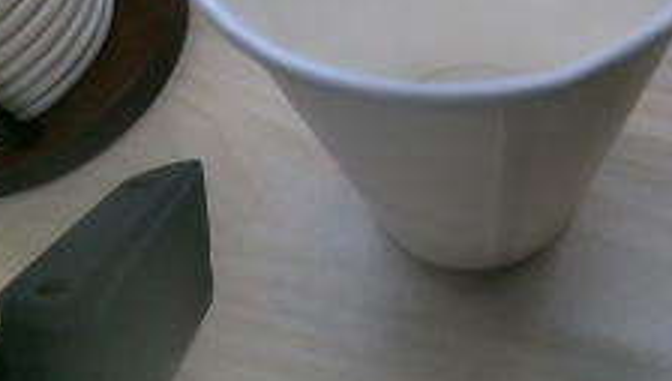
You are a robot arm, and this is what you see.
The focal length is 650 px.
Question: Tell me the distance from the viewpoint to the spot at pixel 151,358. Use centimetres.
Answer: 8.0 cm

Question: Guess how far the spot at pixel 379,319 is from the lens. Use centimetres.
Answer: 14.8 cm

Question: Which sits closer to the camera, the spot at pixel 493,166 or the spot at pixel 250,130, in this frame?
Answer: The spot at pixel 493,166

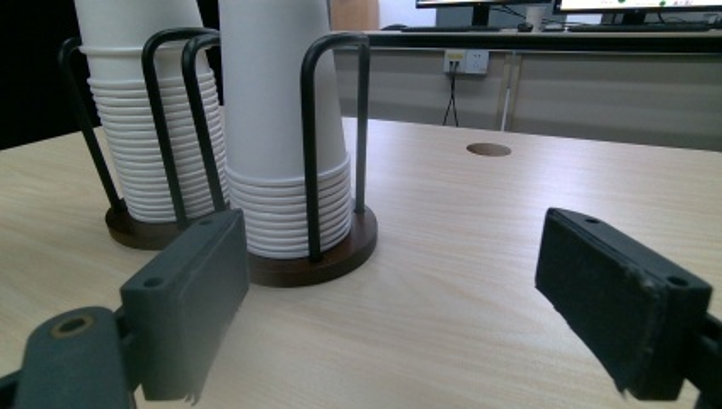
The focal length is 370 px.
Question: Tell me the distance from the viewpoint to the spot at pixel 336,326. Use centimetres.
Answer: 18.2 cm

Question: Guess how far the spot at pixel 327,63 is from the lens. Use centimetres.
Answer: 18.8 cm

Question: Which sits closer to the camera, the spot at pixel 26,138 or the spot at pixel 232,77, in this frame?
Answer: The spot at pixel 232,77

